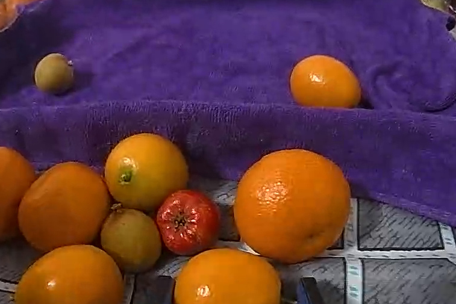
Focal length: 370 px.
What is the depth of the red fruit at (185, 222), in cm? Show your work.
Actual span ≈ 2.3 cm
Edge pixels: (159, 232), (219, 211)
Apparent span = sqrt((219 - 159)^2 + (232 - 211)^2) = 64 px
Depth = focal length * actual span / apparent span = 370 * 2.3 / 64 = 13.3 cm
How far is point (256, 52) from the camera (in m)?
0.237
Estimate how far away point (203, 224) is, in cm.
13.3
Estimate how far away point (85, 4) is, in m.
0.295
